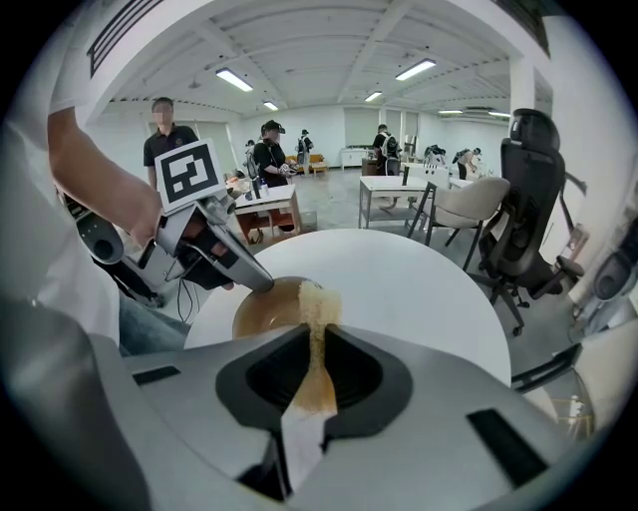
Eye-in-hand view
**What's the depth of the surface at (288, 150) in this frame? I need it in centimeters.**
The camera is 483.0 cm from the surface at (288, 150).

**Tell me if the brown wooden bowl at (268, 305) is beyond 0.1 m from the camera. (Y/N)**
Y

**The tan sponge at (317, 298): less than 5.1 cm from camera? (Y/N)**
N

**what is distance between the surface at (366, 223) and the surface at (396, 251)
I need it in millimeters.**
About 1255 mm.

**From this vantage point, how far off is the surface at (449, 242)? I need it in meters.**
Looks like 1.180 m.

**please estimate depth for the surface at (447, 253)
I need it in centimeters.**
About 117.2 cm from the camera.

